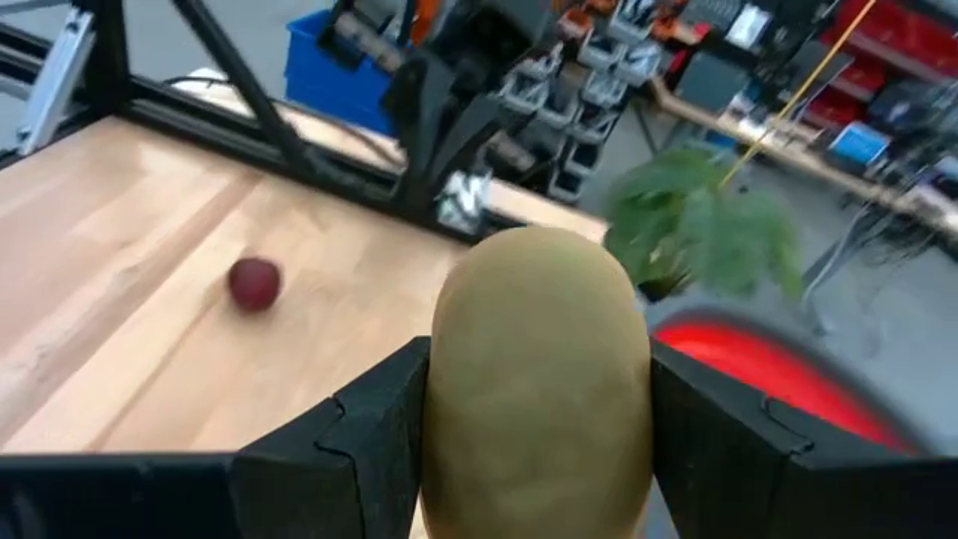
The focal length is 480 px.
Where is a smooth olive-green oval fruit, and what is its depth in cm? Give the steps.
Location: (536, 419)
Endpoints: (427, 383), (648, 383)
Size in the image = 648 - 427 = 221 px
Physical size ~ 4.1 cm
Depth = focal length * physical size / size in the image = 480 * 4.1 / 221 = 8.9 cm
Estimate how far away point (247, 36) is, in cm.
264.1
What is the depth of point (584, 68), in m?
2.054
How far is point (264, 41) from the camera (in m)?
2.666
